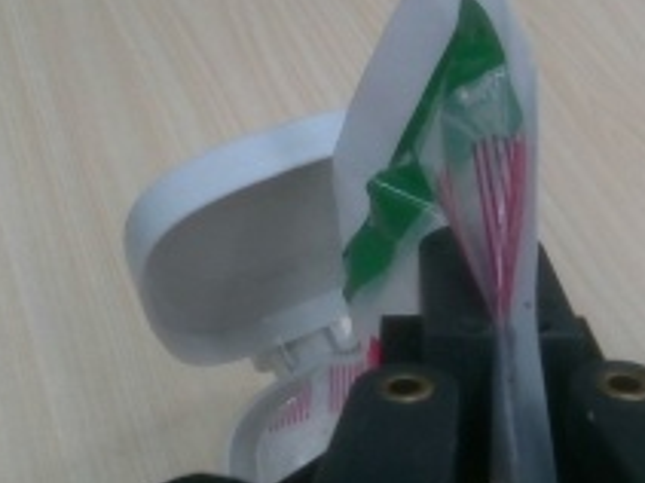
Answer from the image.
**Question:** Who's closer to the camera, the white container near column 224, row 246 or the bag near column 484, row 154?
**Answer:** I'd say the bag.

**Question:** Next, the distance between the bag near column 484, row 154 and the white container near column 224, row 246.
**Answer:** ~0.073 m

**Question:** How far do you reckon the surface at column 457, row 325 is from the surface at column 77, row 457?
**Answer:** roughly 0.239 m

